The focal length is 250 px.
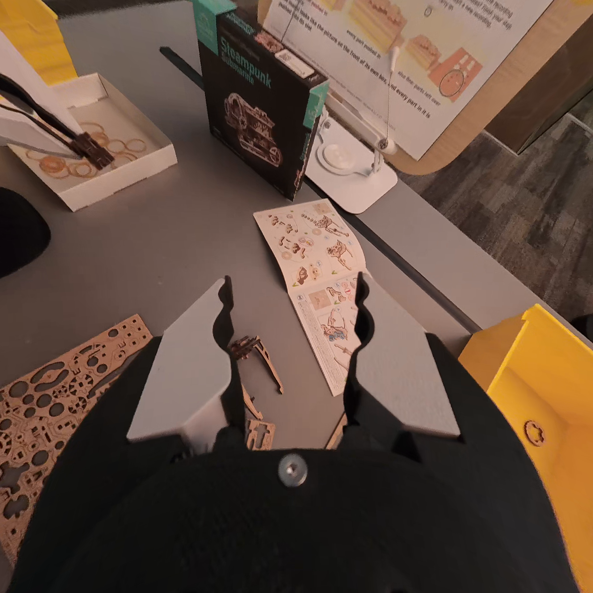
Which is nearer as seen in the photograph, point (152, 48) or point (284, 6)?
point (284, 6)

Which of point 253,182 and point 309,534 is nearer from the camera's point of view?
point 309,534

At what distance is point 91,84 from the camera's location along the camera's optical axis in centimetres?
40.1

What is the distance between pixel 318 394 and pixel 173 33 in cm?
77.7

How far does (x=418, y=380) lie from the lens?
73 mm

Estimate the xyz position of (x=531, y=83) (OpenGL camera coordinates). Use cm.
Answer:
(163.8, 148.7, -173.7)

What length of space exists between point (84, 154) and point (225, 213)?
24.3cm

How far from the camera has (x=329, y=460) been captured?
5.2 cm

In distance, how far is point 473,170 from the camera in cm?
182.9

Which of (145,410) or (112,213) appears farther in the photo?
(112,213)

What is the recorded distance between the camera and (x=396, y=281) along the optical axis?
16.38 inches

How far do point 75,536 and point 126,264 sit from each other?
0.353 m

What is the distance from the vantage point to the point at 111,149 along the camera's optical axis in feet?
1.282

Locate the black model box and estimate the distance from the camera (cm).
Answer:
(263,106), 33.0 cm

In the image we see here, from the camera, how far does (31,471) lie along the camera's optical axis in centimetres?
23.7

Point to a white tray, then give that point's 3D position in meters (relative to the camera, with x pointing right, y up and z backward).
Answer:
(128, 179), at (-0.247, 0.172, -0.366)

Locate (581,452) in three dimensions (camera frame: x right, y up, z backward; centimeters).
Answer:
(38.9, -21.3, -33.9)

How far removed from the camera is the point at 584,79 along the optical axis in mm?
1579

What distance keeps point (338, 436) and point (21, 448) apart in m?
0.327
